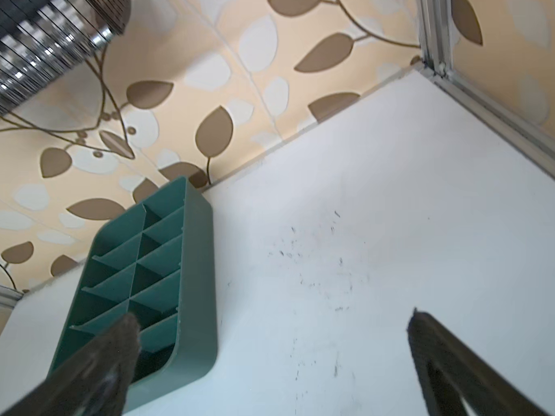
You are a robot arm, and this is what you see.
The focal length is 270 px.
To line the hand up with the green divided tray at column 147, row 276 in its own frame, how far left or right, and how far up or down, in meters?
0.209m to the left and 0.262m down
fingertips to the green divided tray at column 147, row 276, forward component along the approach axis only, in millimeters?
approx. 276mm
